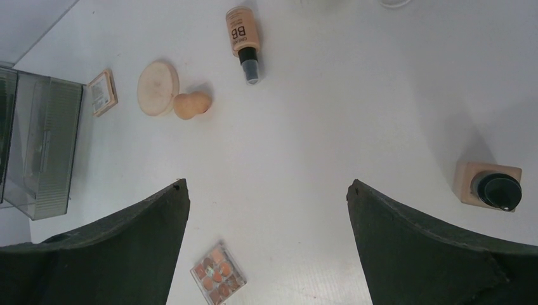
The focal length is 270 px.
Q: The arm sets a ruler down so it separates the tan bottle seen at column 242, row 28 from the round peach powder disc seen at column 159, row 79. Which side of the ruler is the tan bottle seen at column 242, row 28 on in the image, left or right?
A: right
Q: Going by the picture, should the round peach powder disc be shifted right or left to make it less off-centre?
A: right
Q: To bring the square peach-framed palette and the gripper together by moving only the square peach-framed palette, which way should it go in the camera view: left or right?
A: right
